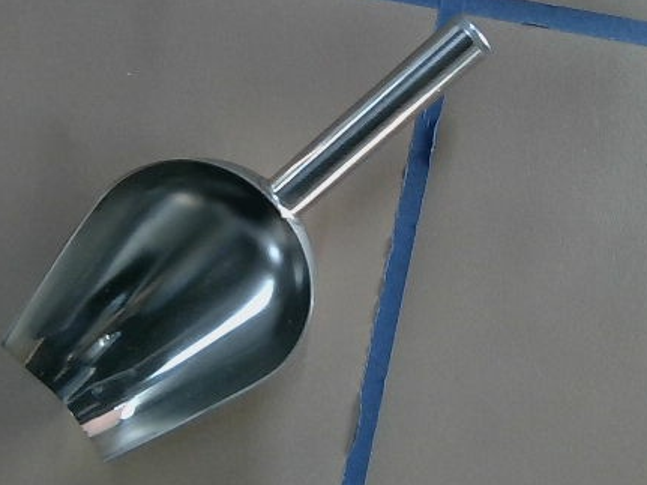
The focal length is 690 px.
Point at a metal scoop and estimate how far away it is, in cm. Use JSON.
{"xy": [176, 298], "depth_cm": 28.5}
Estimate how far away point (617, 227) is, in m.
0.30
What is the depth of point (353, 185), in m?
0.30
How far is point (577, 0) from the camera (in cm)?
29.3
